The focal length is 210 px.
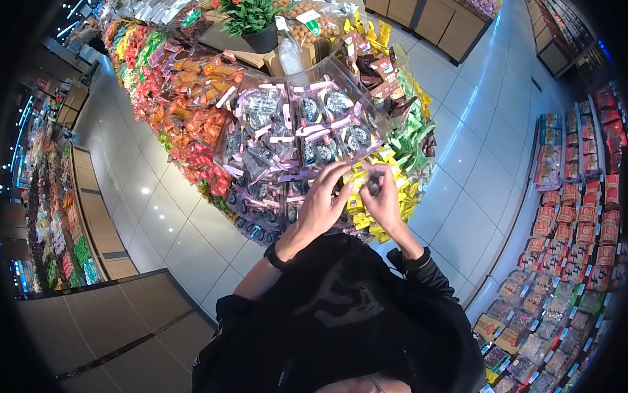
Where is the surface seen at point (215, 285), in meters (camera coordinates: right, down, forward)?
(-0.944, 0.856, 1.715)

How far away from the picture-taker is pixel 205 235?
181.8 centimetres

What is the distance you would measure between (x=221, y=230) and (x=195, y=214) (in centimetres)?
36.2

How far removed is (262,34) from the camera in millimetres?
353

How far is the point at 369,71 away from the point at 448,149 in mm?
5005

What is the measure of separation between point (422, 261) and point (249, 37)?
646 millimetres

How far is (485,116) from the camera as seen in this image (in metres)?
1.642

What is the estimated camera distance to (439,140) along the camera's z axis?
158.65 inches

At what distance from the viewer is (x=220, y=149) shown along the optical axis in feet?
1.715

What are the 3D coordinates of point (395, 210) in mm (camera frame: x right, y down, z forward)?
(167, 29, 409)

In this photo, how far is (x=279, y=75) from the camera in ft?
1.602

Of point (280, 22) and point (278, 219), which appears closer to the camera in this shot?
point (280, 22)

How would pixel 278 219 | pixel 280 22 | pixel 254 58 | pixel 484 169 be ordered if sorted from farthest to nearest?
pixel 484 169 > pixel 278 219 > pixel 254 58 > pixel 280 22

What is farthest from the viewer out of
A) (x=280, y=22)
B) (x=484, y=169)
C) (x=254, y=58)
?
(x=484, y=169)

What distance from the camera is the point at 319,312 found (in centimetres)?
27.8

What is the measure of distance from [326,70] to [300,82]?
0.076m

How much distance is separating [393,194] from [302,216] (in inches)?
7.42

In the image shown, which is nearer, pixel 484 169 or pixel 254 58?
pixel 254 58

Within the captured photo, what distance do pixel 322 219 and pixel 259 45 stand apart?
42.0cm

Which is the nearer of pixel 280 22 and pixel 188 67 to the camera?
pixel 280 22

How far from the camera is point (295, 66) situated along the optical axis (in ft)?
1.419

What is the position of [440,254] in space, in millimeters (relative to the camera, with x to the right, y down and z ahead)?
(1119, 520, 1570)

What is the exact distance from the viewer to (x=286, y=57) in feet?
1.319
